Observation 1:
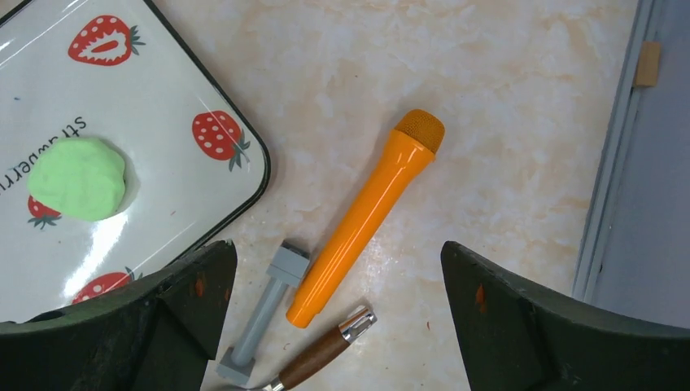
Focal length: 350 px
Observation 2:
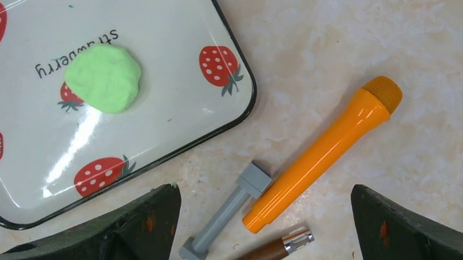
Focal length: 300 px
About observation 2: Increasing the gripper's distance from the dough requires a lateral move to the right.
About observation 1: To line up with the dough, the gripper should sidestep left.
